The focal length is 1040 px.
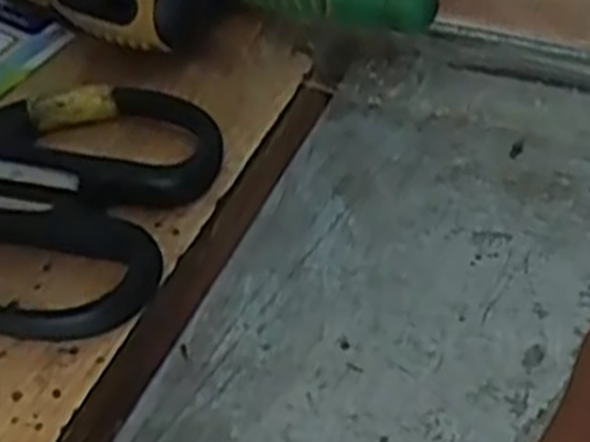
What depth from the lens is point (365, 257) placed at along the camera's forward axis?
9.85 inches

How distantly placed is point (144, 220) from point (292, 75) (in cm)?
6.3

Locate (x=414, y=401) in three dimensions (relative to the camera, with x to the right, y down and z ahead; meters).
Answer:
(0.026, 0.039, 0.222)

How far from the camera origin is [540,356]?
223 mm

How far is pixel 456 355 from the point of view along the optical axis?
0.749 feet

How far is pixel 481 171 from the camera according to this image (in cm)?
26.4

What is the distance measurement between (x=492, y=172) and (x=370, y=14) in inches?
2.28

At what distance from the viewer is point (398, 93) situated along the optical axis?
0.28 m

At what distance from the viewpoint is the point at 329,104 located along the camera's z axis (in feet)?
0.95

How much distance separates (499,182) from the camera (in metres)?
0.26

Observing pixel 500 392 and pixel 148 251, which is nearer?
pixel 500 392

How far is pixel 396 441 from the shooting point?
0.708 feet

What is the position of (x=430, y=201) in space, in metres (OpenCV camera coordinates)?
(0.034, -0.005, 0.259)

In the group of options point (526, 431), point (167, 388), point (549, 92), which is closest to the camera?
point (526, 431)

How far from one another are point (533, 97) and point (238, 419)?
11.7 cm

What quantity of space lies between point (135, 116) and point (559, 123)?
0.371ft

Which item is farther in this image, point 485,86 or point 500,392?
point 485,86

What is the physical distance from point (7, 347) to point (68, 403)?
0.076 feet

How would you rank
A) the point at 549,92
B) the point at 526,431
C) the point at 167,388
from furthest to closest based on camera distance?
the point at 549,92 > the point at 167,388 > the point at 526,431

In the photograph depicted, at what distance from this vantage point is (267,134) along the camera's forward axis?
0.28m

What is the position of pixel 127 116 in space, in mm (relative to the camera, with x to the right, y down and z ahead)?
(-45, -28, 287)

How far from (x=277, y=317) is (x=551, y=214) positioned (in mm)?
70
